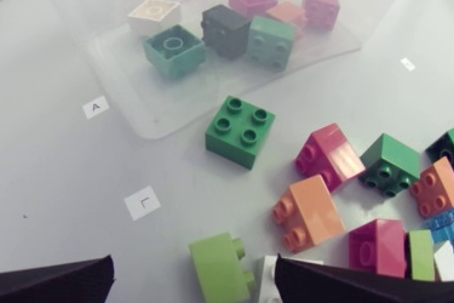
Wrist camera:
width (the dark green brick at [240, 130]): 3 cm
the dark green brick at [240, 130] vs the light green brick at [223, 268] nearer: The light green brick
